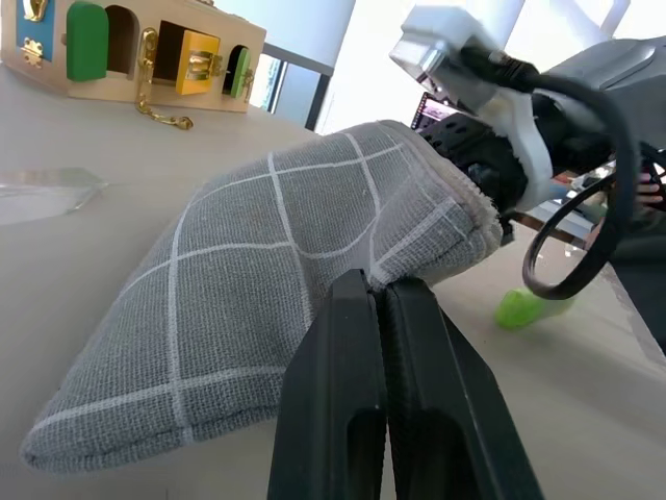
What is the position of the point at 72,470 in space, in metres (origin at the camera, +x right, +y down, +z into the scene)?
(-0.053, 0.044, 0.083)

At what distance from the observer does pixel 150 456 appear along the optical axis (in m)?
0.09

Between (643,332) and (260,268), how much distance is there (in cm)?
38.6

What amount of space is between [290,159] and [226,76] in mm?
484

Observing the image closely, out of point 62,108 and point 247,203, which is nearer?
point 247,203

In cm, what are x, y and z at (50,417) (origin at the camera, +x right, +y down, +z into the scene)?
(-5.9, 3.4, 8.6)

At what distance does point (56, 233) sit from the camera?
18.7 cm

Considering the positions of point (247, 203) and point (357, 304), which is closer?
point (357, 304)

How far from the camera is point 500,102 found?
0.18m

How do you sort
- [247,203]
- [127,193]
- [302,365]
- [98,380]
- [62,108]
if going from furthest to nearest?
[62,108] → [127,193] → [247,203] → [98,380] → [302,365]

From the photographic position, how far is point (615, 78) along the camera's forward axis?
7.82 inches

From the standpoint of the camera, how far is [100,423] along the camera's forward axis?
0.08 meters

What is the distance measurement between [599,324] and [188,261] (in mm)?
348

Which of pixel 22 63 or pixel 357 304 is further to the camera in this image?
pixel 22 63

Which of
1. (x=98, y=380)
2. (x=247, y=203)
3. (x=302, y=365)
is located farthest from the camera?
(x=247, y=203)

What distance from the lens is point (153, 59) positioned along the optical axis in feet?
1.51

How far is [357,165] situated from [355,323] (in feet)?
0.29

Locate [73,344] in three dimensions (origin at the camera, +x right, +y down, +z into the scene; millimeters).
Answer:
(-78, 27, 123)

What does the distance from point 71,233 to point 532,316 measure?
275mm

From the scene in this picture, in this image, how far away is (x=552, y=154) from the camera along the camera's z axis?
20.2 centimetres

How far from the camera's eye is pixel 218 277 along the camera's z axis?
0.365ft

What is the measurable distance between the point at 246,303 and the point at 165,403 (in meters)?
0.03

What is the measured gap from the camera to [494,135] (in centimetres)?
19.8
